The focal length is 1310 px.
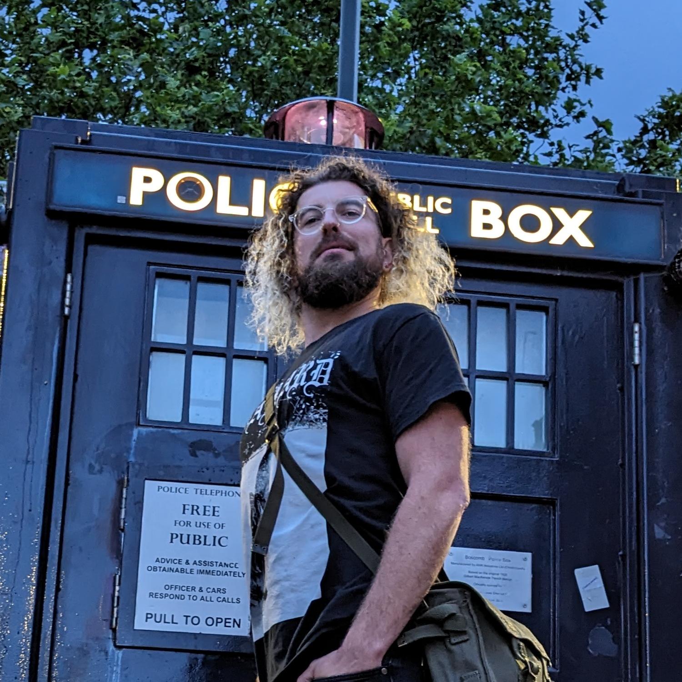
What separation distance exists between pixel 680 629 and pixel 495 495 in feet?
2.25

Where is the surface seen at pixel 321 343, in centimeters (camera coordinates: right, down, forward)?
(-4, 0, 253)

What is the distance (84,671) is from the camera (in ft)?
12.2

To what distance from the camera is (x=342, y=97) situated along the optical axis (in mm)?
5465

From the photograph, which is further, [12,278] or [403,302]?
[12,278]

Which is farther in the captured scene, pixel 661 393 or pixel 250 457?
pixel 661 393

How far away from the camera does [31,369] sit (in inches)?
153

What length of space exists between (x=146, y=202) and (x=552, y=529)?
162cm

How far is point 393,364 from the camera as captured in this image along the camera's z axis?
7.56ft

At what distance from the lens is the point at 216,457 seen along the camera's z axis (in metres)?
3.95

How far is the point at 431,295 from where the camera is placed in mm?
3127

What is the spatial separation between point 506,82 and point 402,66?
107 cm

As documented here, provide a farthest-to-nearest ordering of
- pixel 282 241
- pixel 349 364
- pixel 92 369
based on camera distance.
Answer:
pixel 92 369, pixel 282 241, pixel 349 364

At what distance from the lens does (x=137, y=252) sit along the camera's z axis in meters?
4.09

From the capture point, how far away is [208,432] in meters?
3.98

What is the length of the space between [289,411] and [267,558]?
0.27m

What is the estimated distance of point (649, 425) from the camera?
163 inches

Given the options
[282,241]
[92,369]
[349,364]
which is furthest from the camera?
[92,369]

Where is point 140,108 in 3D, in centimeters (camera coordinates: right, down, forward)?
(-195, -226, 1269)

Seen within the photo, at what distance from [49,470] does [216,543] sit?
533 millimetres

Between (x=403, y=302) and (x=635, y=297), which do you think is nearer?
(x=403, y=302)

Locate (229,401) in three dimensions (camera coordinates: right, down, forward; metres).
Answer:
(-0.35, 0.19, 4.05)

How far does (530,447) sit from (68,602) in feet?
4.92
